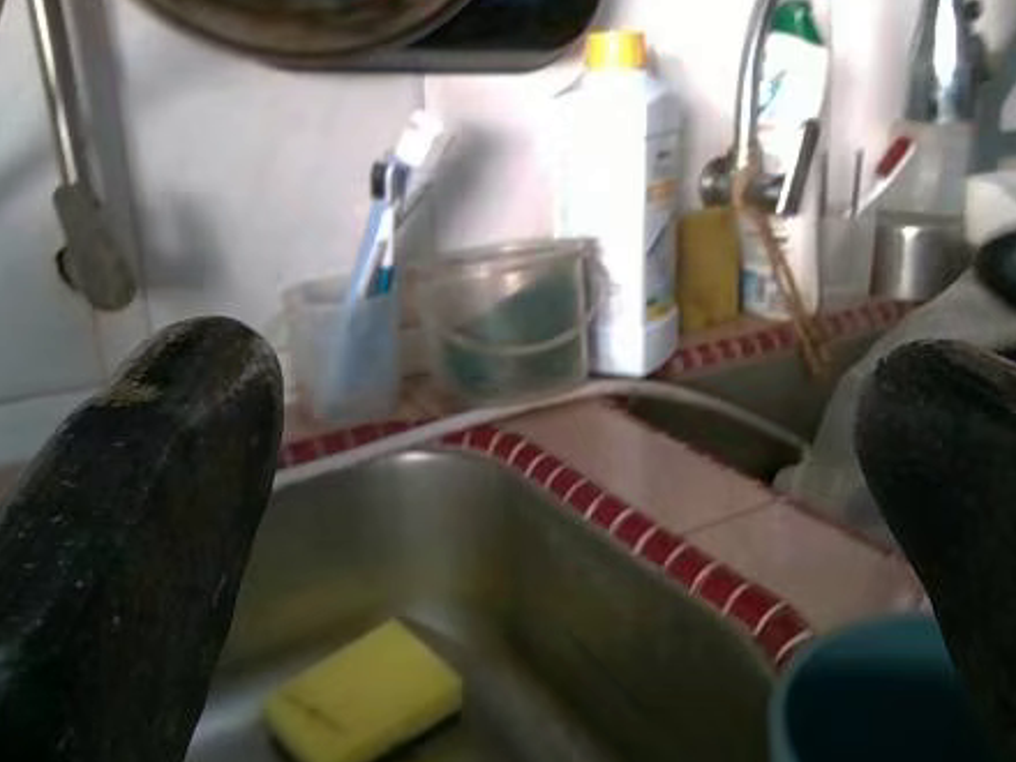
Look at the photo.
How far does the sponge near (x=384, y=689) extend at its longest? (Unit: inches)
3.7 inches
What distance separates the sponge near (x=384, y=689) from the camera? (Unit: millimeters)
516 millimeters
